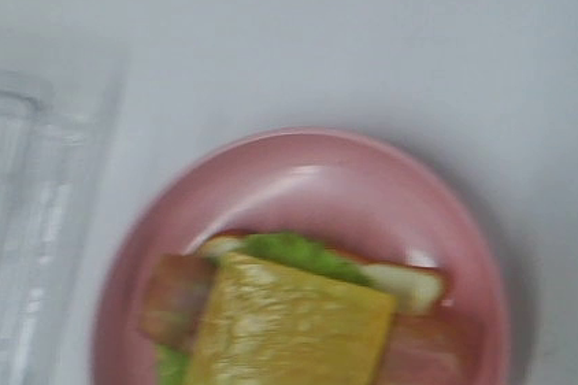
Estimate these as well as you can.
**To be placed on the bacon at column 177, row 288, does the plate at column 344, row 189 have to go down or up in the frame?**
down

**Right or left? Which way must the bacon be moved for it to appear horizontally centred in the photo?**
right

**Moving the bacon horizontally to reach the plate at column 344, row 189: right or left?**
right

